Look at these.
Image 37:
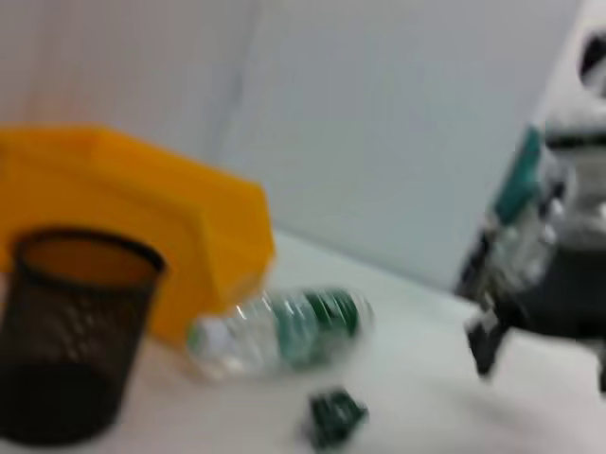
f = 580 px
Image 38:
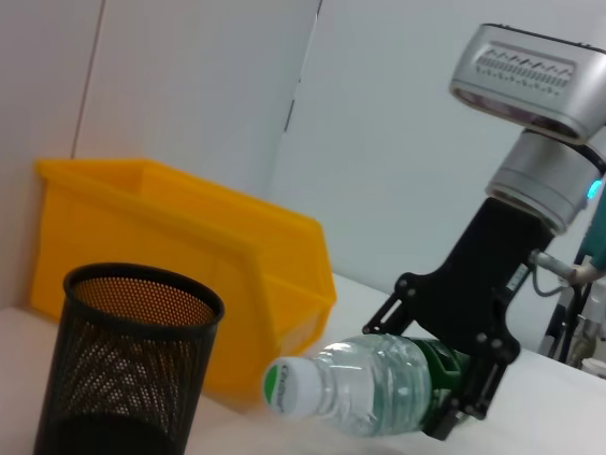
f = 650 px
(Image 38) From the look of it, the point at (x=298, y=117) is 87.7 centimetres from the camera.
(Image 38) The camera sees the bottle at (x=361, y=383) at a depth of 36.8 centimetres.
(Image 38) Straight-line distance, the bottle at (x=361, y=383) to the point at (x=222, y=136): 43.3 centimetres.
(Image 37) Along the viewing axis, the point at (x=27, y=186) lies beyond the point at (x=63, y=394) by 13.6 centimetres.
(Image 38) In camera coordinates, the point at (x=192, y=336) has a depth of 32.3 centimetres.
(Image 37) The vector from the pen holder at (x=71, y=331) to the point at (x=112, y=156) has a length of 32.9 centimetres.
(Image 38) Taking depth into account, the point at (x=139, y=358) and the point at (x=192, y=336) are 2.6 centimetres apart.
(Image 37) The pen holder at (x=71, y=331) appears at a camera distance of 32.4 centimetres.
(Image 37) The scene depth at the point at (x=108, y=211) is 45.7 centimetres.
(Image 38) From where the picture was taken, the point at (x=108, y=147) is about 56.0 centimetres away.
